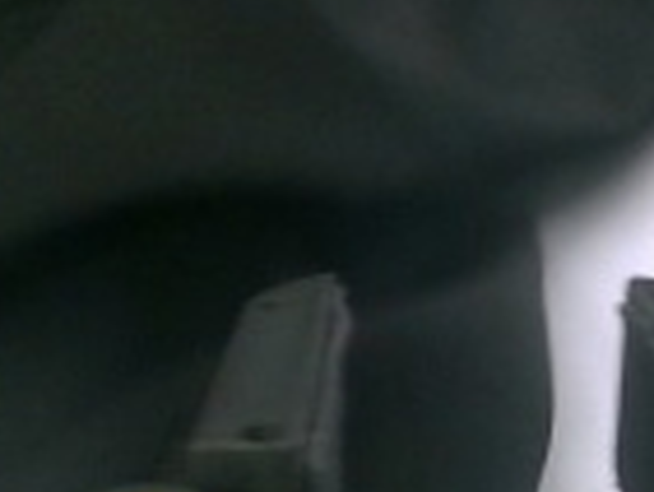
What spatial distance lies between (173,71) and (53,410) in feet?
0.197

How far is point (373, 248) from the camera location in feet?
0.509

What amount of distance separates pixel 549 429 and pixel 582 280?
1.43 inches

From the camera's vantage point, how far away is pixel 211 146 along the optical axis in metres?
0.160

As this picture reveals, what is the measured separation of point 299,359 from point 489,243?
80mm

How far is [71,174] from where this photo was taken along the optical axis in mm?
155

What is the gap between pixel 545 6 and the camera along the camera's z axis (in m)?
0.187

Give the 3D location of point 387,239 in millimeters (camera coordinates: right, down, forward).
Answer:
(10, -1, 157)

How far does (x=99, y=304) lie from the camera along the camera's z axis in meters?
0.149

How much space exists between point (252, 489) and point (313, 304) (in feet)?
0.088

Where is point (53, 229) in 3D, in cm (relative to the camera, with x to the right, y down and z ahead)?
(-4.0, -0.2, 15.1)

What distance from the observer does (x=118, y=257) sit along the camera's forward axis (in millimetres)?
154

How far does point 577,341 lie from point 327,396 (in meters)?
0.085

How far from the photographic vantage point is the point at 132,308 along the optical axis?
0.488 feet

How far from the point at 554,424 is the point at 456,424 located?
0.014m

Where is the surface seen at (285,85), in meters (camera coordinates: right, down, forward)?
(-0.006, -0.026, 0.168)

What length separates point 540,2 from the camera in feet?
0.618

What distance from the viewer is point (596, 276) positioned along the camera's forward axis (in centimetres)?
16.0
